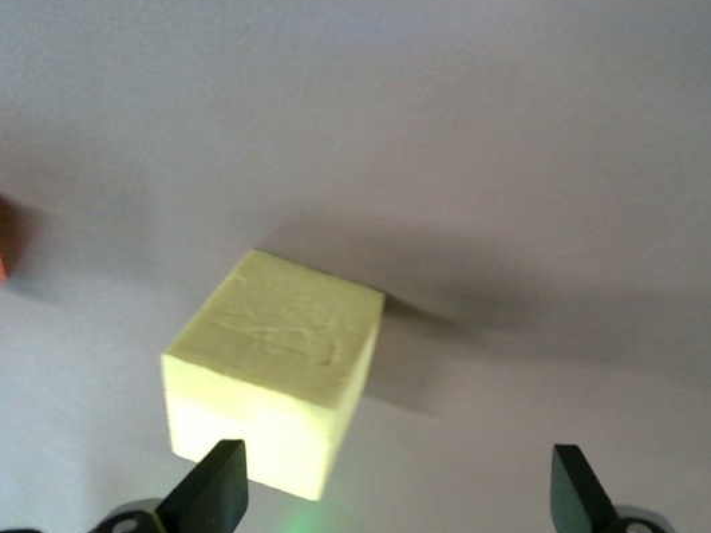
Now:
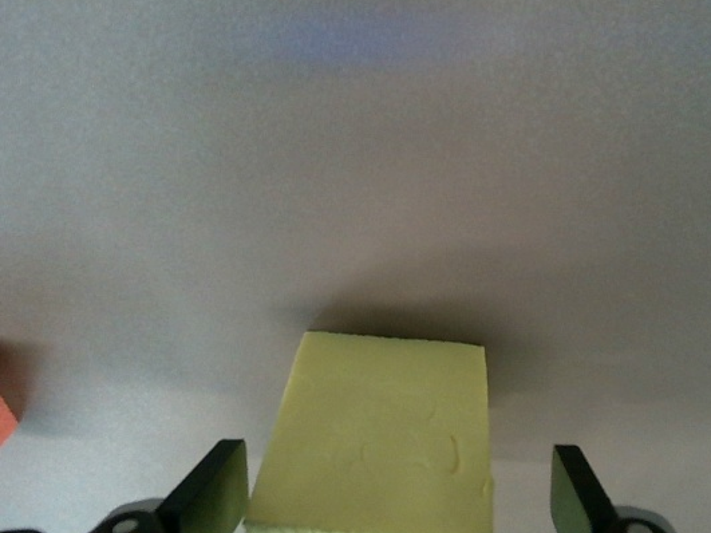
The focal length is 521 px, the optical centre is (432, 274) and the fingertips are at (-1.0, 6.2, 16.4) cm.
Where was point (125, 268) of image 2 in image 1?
[127, 165]
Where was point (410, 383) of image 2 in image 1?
[318, 302]
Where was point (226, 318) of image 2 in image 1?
[195, 224]
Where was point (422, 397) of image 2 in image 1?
[322, 312]
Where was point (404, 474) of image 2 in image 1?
[289, 355]
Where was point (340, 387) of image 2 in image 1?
[264, 291]
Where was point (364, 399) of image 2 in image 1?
[279, 303]
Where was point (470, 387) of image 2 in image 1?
[362, 316]
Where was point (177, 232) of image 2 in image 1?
[173, 145]
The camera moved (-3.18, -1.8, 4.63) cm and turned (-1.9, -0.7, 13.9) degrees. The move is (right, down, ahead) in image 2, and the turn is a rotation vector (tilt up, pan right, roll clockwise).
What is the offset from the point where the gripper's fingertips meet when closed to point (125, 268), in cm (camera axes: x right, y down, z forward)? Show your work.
Same point in image 1: (127, 165)
Lens distortion: small
Corrected for the turn = (127, 165) rotated by (1.9, 0.7, -13.9) degrees = (115, 224)
Disparity in y = 224 - 268 = -44 px
Pixels from centre = 224 - 274 = -50 px
Depth = (focal length · move down - pixels from centre · move ahead) / disparity = (521 · (-1.8) - (-50) · 4.63) / (-44) = (-937.8 - (-231.5)) / (-44) = -706.3 / (-44) = 16.1 cm
Right of the camera = (x - centre x) · depth / focal length = (125 - 432) · 16.1 / 521 = -9.5 cm
Down from the camera = (y - centre y) · depth / focal length = (268 - 274) · 16.1 / 521 = -0.2 cm
Offset = (right, down, depth) - fingertips = (-9.5, -0.2, 16.1) - (-1.0, 6.2, 16.4) = (-8.5, -6.4, -0.3) cm
Between the fingers? no
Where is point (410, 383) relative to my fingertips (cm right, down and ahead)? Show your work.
Same point in image 1: (318, 302)
Lens distortion: small
Corrected for the turn = (318, 302) rotated by (1.9, 0.7, -13.9) degrees = (333, 310)
Disparity in x = 333 - 410 = -77 px
Pixels from centre = 333 - 432 = -99 px
Depth = (focal length · move right - pixels from centre · move ahead) / disparity = (521 · (-3.18) - (-99) · 4.63) / (-77) = (-1656.78 - (-458.37)) / (-77) = -1198.41 / (-77) = 15.6 cm
Right of the camera = (x - centre x) · depth / focal length = (410 - 432) · 15.6 / 521 = -0.7 cm
Down from the camera = (y - centre y) · depth / focal length = (383 - 274) · 15.6 / 521 = 3.3 cm
Offset = (right, down, depth) - fingertips = (-0.7, 3.3, 15.6) - (-1.0, 6.2, 16.4) = (0.3, -2.9, -0.8) cm
Between the fingers? no
